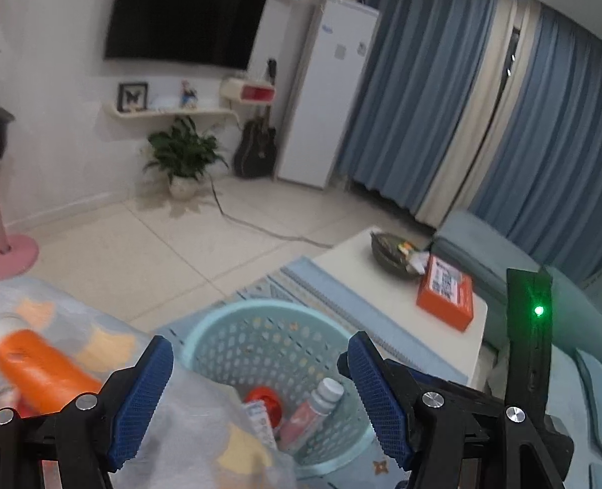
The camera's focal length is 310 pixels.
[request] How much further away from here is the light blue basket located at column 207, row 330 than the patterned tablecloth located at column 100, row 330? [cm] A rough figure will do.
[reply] 15 cm
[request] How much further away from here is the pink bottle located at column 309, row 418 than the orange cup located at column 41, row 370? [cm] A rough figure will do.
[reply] 30 cm
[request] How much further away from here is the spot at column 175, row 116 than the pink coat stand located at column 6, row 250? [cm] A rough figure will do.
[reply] 76 cm
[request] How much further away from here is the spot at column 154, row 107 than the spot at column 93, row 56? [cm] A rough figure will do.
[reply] 49 cm
